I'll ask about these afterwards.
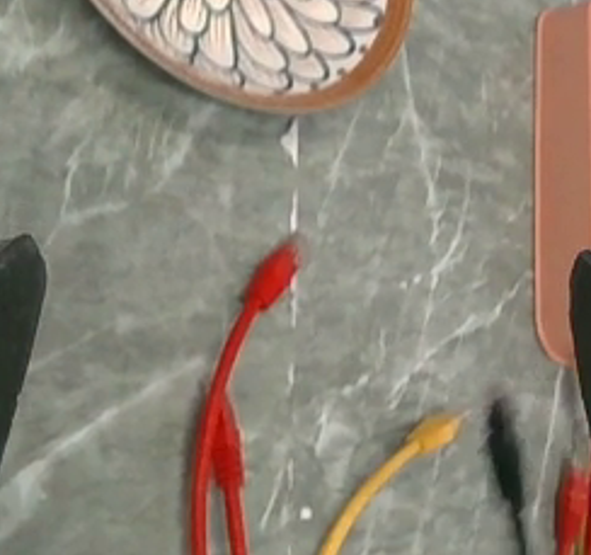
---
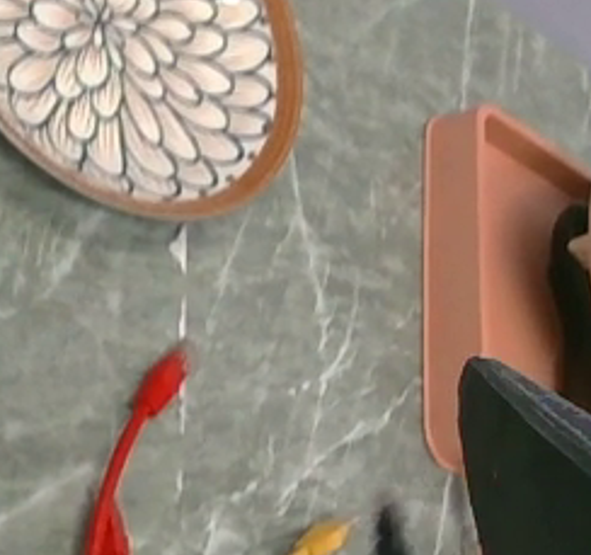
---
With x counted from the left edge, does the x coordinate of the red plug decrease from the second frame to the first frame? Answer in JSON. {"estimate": "no"}
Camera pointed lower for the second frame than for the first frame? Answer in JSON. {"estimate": "no"}
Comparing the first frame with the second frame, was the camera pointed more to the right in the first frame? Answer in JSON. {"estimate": "no"}
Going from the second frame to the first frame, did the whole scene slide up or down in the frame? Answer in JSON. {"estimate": "up"}
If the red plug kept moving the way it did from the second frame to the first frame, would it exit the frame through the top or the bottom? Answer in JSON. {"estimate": "the top"}
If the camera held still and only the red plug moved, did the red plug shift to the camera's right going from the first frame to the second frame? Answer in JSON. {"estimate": "no"}
